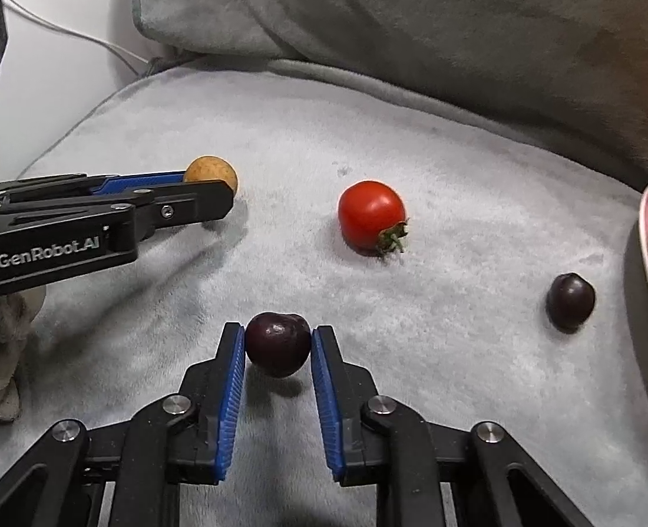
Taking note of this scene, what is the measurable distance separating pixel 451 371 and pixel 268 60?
305mm

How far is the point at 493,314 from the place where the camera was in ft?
0.488

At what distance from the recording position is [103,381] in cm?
14.0

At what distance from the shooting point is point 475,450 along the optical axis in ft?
0.224

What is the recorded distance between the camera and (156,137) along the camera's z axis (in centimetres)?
26.1

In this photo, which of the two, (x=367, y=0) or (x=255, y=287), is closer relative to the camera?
(x=255, y=287)

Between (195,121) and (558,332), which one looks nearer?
(558,332)

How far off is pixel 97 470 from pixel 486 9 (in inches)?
10.59

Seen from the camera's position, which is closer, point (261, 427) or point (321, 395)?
point (321, 395)

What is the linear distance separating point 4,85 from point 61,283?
243mm

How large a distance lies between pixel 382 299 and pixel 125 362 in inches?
4.80

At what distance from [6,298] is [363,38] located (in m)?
0.280

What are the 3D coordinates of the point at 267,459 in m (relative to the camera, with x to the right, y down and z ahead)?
(-0.019, 0.074, 0.121)

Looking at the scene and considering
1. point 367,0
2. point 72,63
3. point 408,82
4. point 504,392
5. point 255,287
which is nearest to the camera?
point 504,392

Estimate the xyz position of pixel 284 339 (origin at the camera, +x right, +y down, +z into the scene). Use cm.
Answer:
(-1.3, 2.5, 11.8)

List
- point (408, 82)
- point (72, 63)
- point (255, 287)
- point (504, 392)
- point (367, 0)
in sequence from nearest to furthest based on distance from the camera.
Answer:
point (504, 392)
point (255, 287)
point (367, 0)
point (408, 82)
point (72, 63)

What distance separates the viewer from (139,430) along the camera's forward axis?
6.6cm

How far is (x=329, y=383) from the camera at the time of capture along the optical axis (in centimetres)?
9.4

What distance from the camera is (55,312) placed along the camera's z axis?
0.165 metres

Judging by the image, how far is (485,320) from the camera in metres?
0.147

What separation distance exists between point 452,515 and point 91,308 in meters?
0.198

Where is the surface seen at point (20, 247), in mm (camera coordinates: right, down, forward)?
(-82, -3, 73)

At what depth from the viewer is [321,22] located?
0.243 m
